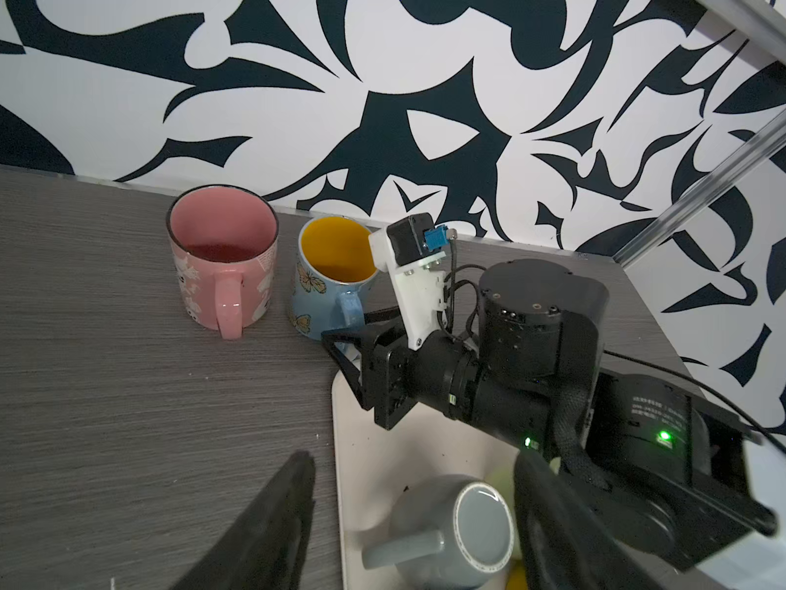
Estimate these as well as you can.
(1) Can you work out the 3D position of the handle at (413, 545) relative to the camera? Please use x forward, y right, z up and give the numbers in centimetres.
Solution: (24.3, 0.4, -18.1)
